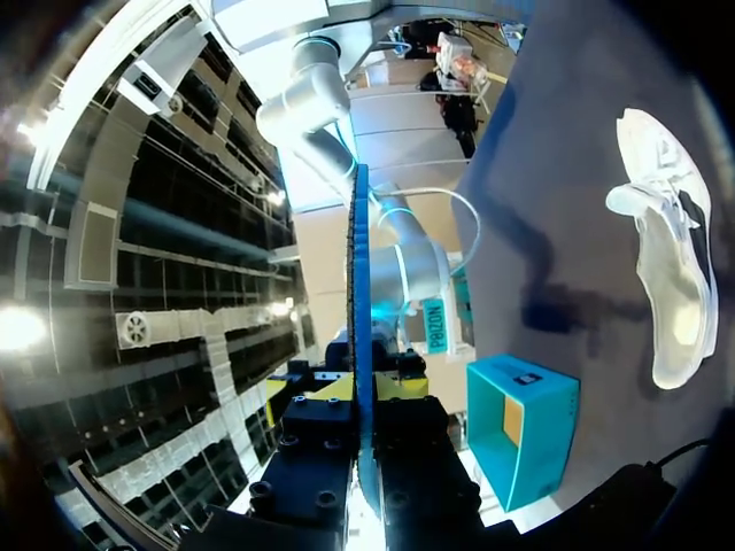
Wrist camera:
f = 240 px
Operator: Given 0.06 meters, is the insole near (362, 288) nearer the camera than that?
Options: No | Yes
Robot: No
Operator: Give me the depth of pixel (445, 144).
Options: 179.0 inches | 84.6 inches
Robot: 84.6 inches
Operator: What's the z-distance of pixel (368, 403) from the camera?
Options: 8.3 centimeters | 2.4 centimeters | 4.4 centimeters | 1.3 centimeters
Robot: 8.3 centimeters
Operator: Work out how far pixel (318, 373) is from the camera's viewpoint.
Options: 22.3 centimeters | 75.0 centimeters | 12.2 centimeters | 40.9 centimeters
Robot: 22.3 centimeters
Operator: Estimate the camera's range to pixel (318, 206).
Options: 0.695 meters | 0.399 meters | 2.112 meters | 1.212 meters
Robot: 2.112 meters
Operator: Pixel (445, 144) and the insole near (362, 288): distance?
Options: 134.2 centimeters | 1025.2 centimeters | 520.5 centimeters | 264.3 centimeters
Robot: 264.3 centimeters
